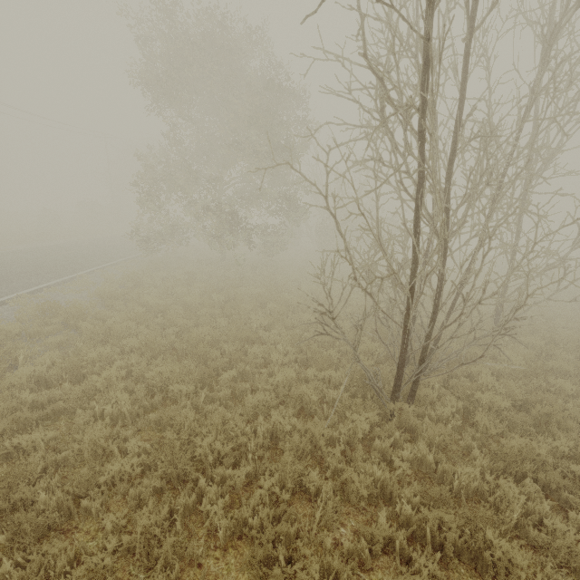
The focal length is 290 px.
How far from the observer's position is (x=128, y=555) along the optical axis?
3395 mm

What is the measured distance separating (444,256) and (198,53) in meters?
16.5

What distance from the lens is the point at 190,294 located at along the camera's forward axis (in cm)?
1127

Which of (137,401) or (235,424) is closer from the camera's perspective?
(235,424)

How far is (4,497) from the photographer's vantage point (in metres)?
3.65

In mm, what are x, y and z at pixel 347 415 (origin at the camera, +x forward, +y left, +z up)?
(5391, -1070, -2333)

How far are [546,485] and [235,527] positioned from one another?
189 inches

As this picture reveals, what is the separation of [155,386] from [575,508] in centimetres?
752

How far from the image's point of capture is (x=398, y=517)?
13.4ft

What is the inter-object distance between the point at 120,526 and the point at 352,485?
9.80 feet

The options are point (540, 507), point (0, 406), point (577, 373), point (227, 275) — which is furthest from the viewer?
point (227, 275)

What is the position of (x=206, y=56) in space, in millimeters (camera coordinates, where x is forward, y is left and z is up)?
(14703, 4250, 11831)

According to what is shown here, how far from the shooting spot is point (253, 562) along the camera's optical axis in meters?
3.25

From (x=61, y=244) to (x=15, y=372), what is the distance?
21.0 meters

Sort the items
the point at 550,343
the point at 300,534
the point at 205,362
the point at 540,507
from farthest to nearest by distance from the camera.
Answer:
the point at 550,343 → the point at 205,362 → the point at 540,507 → the point at 300,534

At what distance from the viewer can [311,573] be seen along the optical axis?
3080 mm

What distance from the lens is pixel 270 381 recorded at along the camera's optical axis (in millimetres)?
6266

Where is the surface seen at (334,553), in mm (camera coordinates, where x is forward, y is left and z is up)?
(3568, -552, -3239)

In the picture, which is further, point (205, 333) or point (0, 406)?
point (205, 333)

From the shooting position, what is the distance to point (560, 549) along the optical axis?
3.61 metres

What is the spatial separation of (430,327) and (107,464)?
585 cm

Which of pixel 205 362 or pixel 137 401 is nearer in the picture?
pixel 137 401
